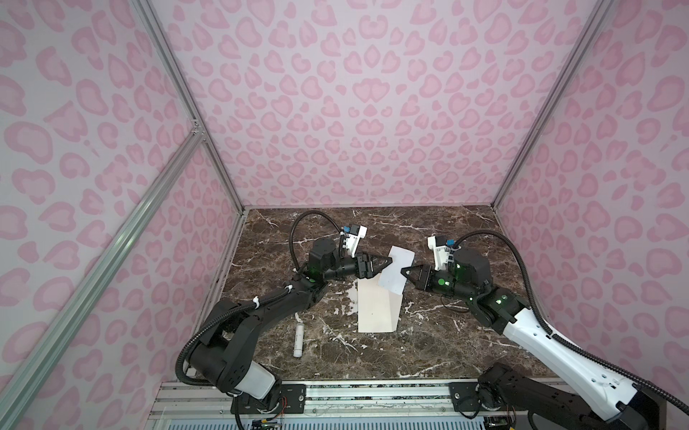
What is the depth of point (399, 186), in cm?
119.4
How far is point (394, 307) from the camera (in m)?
0.91
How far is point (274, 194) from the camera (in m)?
1.23
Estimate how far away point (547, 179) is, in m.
0.96
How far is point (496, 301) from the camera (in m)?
0.54
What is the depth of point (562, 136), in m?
0.88
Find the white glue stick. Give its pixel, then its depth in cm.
(300, 331), 85.6 cm
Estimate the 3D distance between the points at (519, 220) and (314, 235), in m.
0.86
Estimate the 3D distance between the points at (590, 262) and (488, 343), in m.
0.38
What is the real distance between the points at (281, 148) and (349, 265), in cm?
59.5
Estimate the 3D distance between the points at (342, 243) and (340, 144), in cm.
48.7
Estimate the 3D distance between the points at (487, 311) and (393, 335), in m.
0.40
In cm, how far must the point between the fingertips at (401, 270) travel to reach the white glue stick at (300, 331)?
38.9
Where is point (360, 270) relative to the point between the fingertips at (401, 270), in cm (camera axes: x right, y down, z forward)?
-11.3, -0.7, -3.4
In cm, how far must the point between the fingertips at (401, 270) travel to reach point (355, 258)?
13.3
